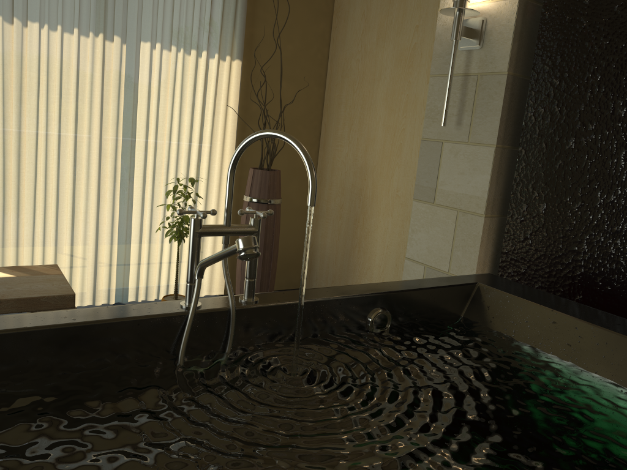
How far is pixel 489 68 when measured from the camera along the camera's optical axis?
2384mm

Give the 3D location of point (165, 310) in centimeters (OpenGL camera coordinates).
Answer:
(-36, -20, -132)

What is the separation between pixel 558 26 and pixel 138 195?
8.14 feet

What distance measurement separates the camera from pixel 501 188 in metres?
2.44

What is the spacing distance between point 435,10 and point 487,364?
2.28 m

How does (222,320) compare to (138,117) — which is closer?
(222,320)

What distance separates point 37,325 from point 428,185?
6.47ft

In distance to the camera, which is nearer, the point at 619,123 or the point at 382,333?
the point at 382,333

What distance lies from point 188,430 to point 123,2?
2.80 m

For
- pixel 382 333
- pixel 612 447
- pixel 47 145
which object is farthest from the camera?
pixel 47 145

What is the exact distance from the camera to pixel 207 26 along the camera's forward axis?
134 inches

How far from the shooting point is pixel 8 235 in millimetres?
3020

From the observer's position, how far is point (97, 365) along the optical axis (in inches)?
48.3

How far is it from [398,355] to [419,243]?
4.36ft

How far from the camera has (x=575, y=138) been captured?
207cm

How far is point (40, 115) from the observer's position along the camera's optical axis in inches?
118

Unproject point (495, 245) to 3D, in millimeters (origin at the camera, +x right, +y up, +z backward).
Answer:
(834, -84, -2494)

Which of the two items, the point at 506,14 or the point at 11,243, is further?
the point at 11,243

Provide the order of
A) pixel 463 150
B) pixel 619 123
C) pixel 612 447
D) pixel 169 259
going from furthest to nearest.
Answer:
1. pixel 169 259
2. pixel 463 150
3. pixel 619 123
4. pixel 612 447

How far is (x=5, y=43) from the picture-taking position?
9.30ft

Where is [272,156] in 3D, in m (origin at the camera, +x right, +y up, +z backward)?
(-0.23, 0.40, -3.08)

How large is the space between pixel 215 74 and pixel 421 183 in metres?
1.59

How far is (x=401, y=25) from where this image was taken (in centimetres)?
332
